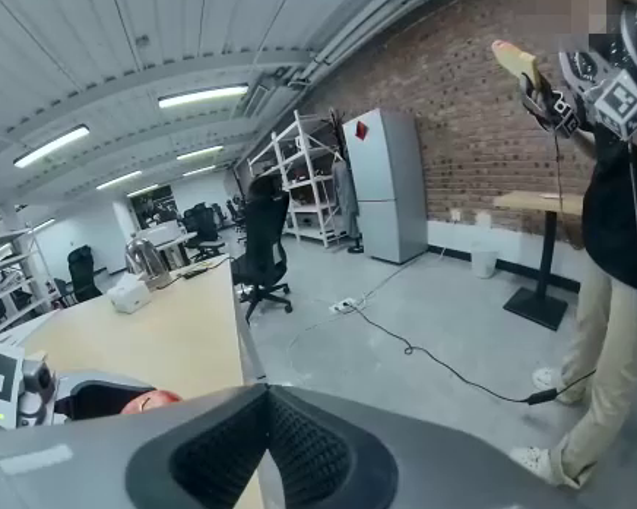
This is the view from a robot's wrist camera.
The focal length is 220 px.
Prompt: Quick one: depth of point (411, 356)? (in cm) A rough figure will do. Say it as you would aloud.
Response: one hundred eighteen centimetres

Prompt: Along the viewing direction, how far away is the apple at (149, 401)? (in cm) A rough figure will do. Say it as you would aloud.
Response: fourteen centimetres

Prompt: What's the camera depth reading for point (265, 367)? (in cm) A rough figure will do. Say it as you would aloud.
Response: one hundred twenty-four centimetres

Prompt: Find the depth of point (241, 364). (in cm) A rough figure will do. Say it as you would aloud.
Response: twenty-nine centimetres

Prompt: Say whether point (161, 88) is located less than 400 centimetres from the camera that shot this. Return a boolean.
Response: true

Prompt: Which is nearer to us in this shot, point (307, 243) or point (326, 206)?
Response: point (326, 206)

